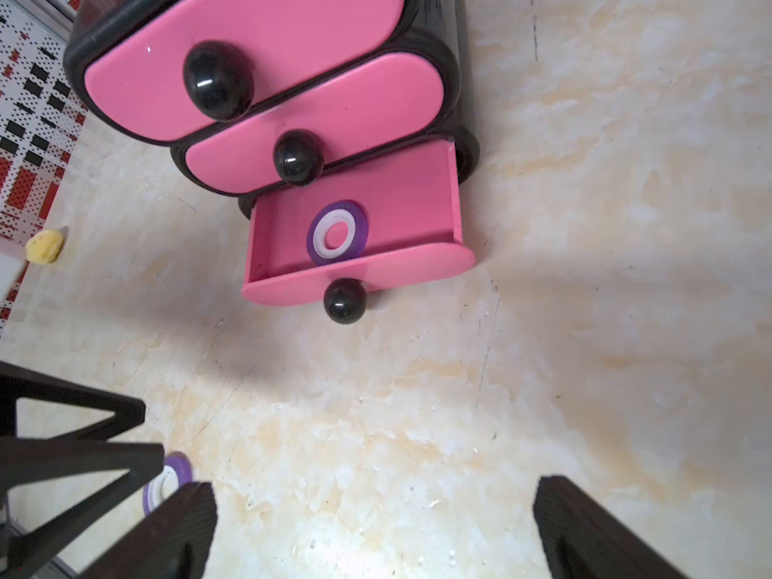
How far is the glossy black knob at (216, 68) from the end effector fingertips? Tell me briefly. From the fingertips, the distance to the glossy black knob at (216, 68) comes to 18 cm.
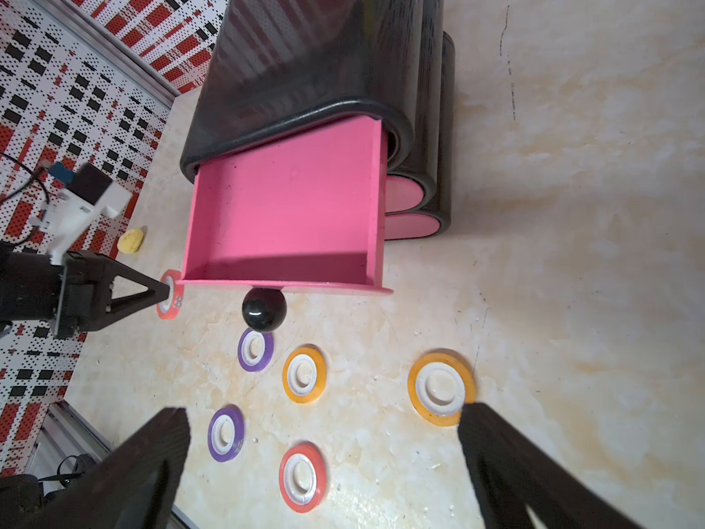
How far is the glossy black knob from the end effector fingertips? Tell me briefly. From the fingertips, the distance to the glossy black knob comes to 11 cm.
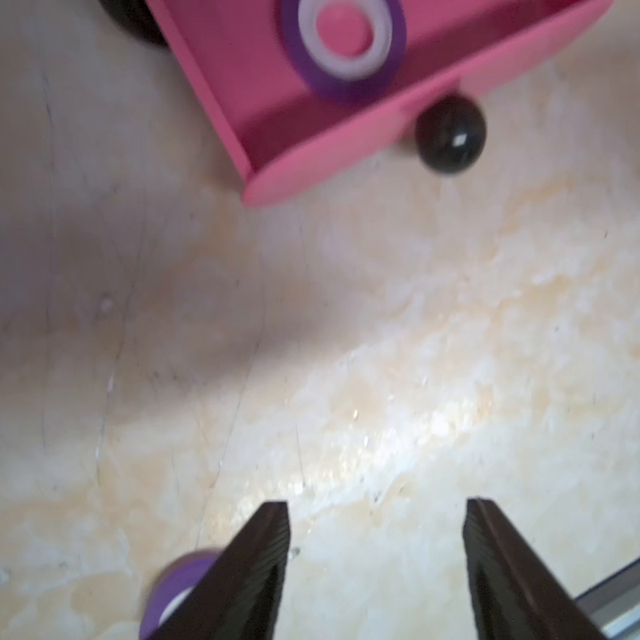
How far is the black knob at (449, 125) from the end effector fingertips? Tell me briefly. From the fingertips, the distance to the black knob at (449, 125) comes to 14 cm.
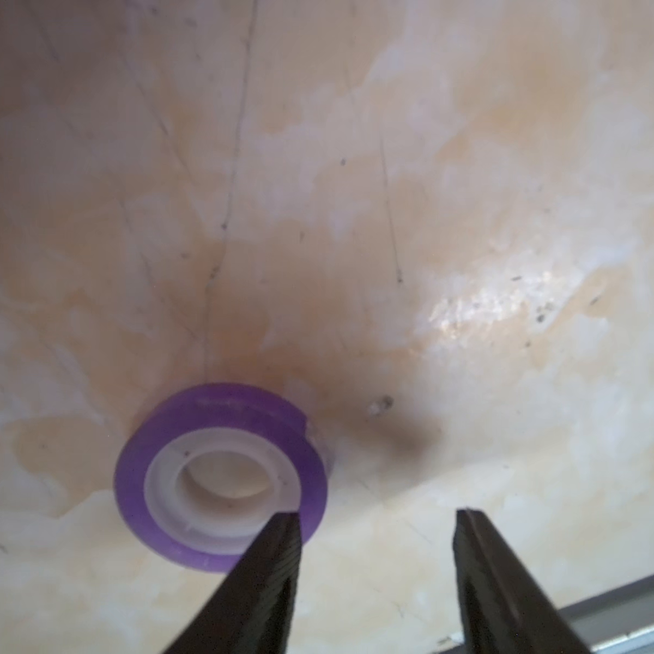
How far is the purple tape roll from the end effector fingertips? Tell me briefly. From the fingertips, the distance to the purple tape roll comes to 5 cm.
